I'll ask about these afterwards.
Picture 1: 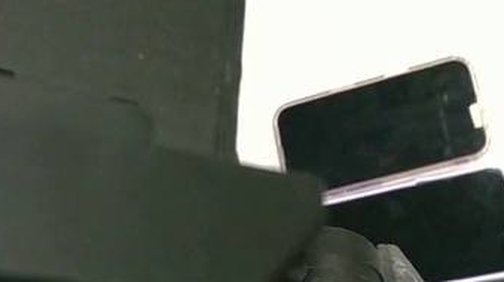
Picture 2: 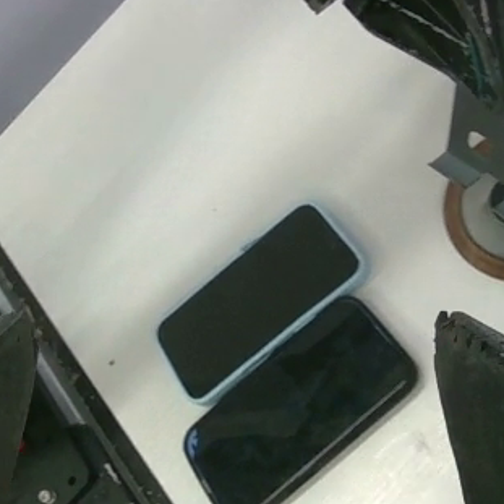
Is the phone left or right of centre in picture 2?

right

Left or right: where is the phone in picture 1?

right

